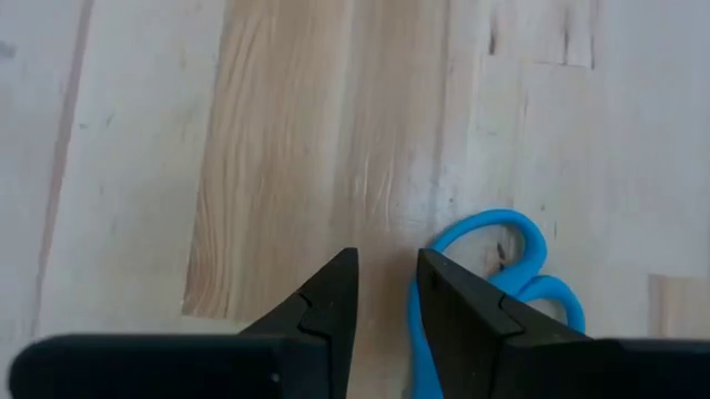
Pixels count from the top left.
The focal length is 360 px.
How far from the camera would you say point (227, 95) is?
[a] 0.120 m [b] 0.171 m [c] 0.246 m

[a]

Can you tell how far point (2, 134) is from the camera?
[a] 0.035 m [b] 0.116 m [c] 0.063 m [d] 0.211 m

[b]

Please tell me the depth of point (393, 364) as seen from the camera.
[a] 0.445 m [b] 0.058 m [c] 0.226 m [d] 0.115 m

[d]

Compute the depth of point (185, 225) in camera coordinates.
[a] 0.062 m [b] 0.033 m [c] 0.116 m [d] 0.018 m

[c]

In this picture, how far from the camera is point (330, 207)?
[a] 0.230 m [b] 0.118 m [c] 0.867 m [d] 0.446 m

[b]

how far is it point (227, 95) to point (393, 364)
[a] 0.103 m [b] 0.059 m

[a]

